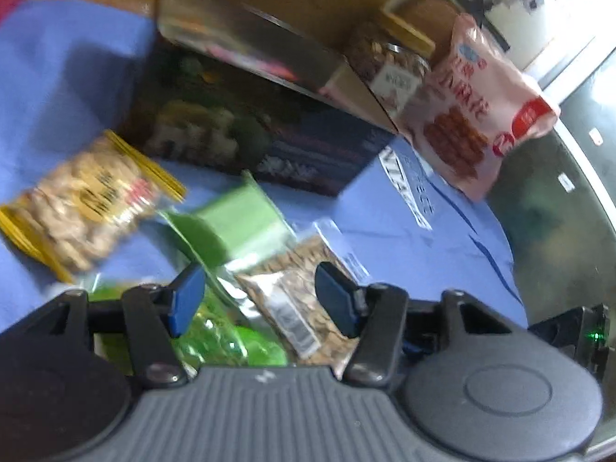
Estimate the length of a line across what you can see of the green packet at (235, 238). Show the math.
True span ~ 4.6 cm
Edge pixels: (215, 199), (251, 268)
Apparent span = sqrt((251 - 215)**2 + (268 - 199)**2) = 78 px
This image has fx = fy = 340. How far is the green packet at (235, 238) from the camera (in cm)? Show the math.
Distance = focal length * true span / apparent span = 340 * 4.6 / 78 = 20.1 cm
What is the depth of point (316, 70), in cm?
32.9
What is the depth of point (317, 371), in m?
0.06
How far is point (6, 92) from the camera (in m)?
0.17
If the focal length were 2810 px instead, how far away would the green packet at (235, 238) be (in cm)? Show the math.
Distance = focal length * true span / apparent span = 2810 * 4.6 / 78 = 165.7 cm
